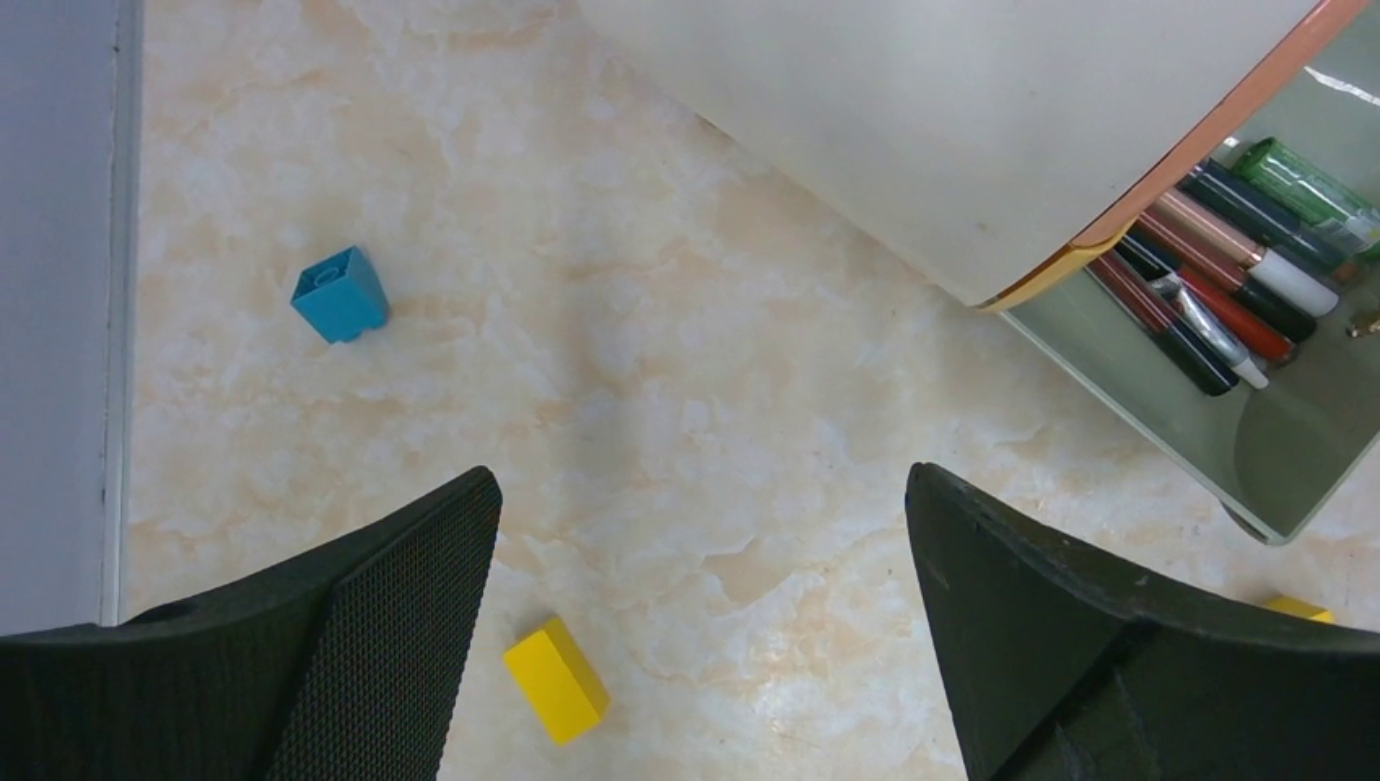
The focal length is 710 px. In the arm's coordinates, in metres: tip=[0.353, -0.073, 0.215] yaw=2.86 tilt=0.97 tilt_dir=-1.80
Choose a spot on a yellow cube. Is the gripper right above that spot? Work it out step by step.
Yellow cube: pixel (549, 666)
Spot straight below the gripper: (730, 470)
Offset right in the image ~ -0.083 m
Offset up in the image ~ -0.091 m
Image right, in the arm's axes = (cos(yaw), sin(yaw)) = (cos(2.86), sin(2.86)) = (-0.961, 0.278)
Image up, in the arm's axes = (-sin(yaw), cos(yaw)) = (-0.278, -0.961)
Move = offset right * image right + offset up * image up = -0.083 * (-0.961, 0.278) + (-0.091) * (-0.278, -0.961) = (0.105, 0.064) m
Target = tip + move = (0.353, -0.073) + (0.105, 0.064) = (0.458, -0.009) m
Length of the move = sqrt(0.105**2 + 0.064**2) = 0.123 m
Lined up (within 0.02 m)? 0.123 >= 0.02, so no
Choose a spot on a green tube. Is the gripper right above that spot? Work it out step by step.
Green tube: pixel (1296, 183)
Spot straight below the gripper: (730, 470)
Offset right in the image ~ 0.244 m
Offset up in the image ~ 0.125 m
Image right, in the arm's axes = (cos(yaw), sin(yaw)) = (cos(2.86), sin(2.86)) = (-0.961, 0.278)
Image up, in the arm's axes = (-sin(yaw), cos(yaw)) = (-0.278, -0.961)
Move = offset right * image right + offset up * image up = 0.244 * (-0.961, 0.278) + 0.125 * (-0.278, -0.961) = (-0.269, -0.052) m
Target = tip + move = (0.353, -0.073) + (-0.269, -0.052) = (0.084, -0.125) m
Length of the move = sqrt((-0.269)**2 + (-0.052)**2) = 0.274 m
Lined up (within 0.02 m)? 0.274 >= 0.02, so no
